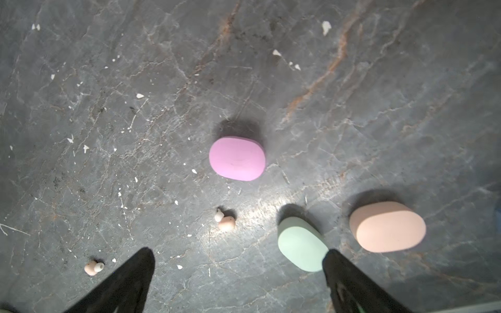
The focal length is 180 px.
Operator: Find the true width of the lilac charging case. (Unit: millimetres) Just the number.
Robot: 58
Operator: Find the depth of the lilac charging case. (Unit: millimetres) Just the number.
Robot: 178
